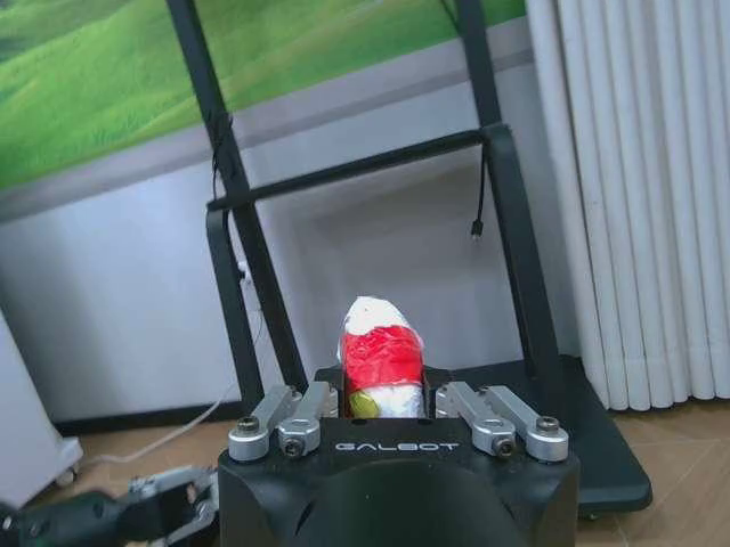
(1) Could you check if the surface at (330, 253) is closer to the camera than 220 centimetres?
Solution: yes
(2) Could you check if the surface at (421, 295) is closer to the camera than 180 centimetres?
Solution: yes
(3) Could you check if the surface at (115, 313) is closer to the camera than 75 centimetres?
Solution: no
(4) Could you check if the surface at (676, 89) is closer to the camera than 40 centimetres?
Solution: no
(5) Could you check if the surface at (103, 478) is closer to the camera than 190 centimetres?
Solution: yes
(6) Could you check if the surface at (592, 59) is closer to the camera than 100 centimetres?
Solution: yes
